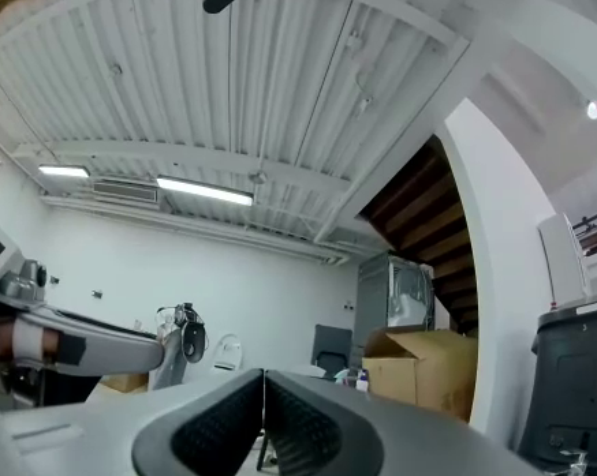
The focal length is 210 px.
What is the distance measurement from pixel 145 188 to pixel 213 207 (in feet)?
3.525

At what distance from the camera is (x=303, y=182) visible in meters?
2.199

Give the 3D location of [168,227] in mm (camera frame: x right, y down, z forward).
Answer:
(-2207, -248, 3137)

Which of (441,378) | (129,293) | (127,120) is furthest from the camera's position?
(129,293)

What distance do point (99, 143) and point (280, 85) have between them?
2291 mm

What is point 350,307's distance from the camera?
3.449 meters

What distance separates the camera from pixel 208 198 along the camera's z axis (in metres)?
2.914

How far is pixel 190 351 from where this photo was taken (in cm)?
174.8

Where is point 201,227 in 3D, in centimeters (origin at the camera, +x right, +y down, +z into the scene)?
(-145.2, -19.7, 291.2)

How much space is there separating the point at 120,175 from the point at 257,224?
2.317 meters

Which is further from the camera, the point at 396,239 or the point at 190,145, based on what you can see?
the point at 396,239

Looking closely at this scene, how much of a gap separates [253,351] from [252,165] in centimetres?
251.6

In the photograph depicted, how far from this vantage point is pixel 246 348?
2688 millimetres

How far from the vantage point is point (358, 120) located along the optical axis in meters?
1.666

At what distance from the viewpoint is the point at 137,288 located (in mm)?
2586

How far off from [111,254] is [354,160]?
390.2cm

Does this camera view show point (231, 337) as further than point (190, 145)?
Yes

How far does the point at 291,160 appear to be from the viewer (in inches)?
86.85

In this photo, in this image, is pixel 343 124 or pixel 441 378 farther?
pixel 343 124

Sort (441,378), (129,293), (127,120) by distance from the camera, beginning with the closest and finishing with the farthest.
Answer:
(441,378)
(127,120)
(129,293)

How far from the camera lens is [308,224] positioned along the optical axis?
3.182m

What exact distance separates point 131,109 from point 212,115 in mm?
899

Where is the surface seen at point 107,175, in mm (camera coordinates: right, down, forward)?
(-2754, -1061, 2277)
